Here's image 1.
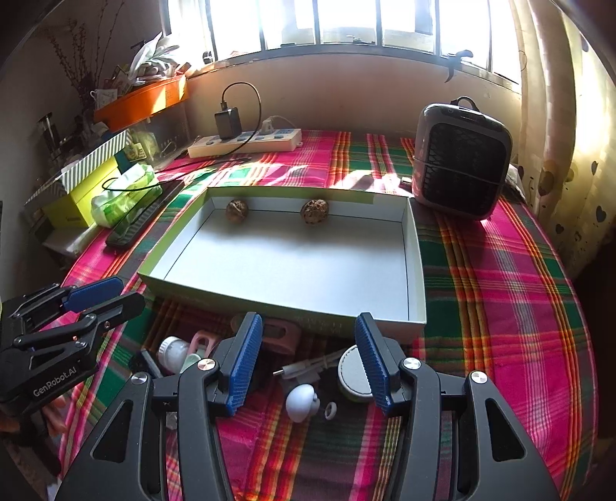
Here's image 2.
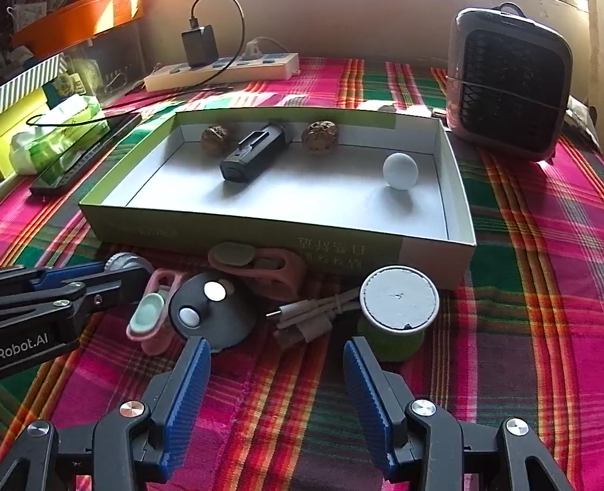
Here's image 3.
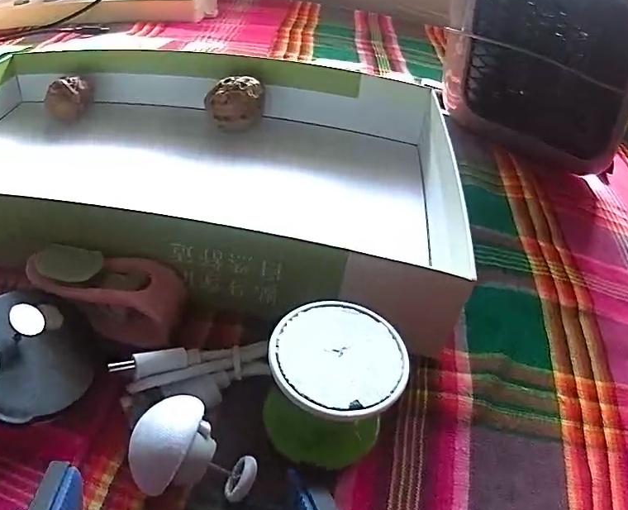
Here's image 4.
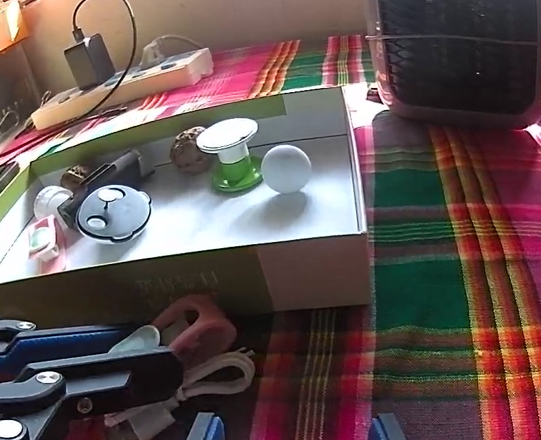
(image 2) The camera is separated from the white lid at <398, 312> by 12.7 cm.
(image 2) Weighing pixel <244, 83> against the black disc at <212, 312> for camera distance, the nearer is the black disc at <212, 312>.
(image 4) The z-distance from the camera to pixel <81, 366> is 11.0 cm.
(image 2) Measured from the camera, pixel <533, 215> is 21.0 cm away.
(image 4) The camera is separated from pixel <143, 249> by 21.7 cm.
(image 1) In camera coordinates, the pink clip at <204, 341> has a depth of 15.6 cm.
